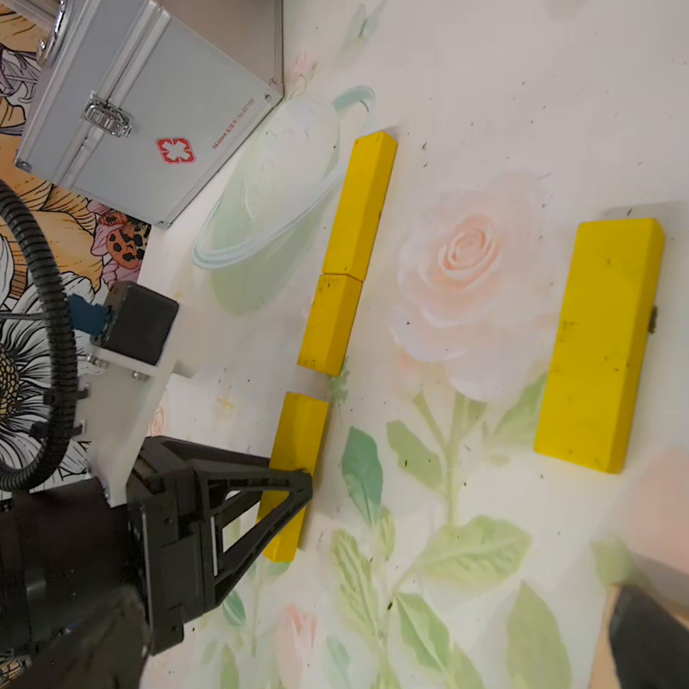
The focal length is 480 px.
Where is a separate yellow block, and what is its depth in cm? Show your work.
Pixel: (375, 148)
Endpoints: (343, 275), (378, 132)
Apparent size = √((378 - 343)² + (275 - 132)²) = 147 px
Physical size ≈ 9.4 cm
Distance from the camera = focal length · physical size / apparent size = 480 · 9.4 / 147 = 30.7 cm
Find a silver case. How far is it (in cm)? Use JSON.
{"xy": [167, 42], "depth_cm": 41.4}
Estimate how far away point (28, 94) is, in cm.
62.1
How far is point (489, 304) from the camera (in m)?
0.24
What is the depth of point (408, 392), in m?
0.27
